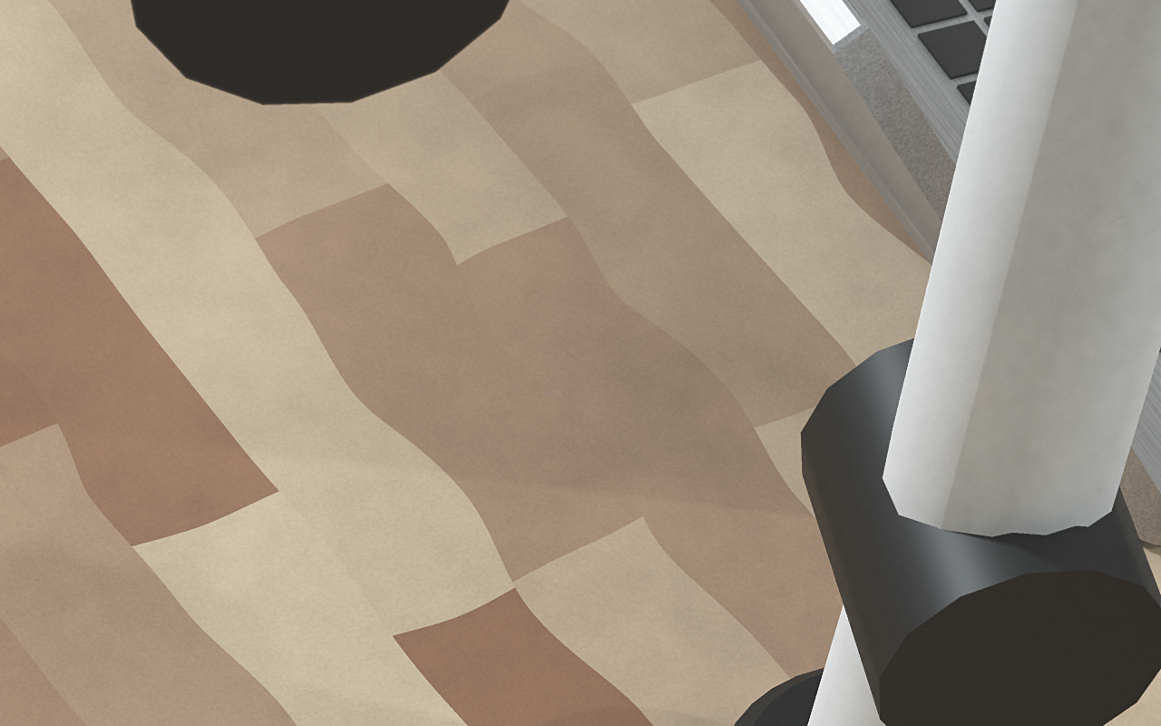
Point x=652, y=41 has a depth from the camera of 42 in.
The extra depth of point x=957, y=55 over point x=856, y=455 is 10 in.
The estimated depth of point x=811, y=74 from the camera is 40 in.
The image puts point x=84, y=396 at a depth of 38 in.
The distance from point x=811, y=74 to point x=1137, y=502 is 5 in.
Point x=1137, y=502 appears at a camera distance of 38 in.
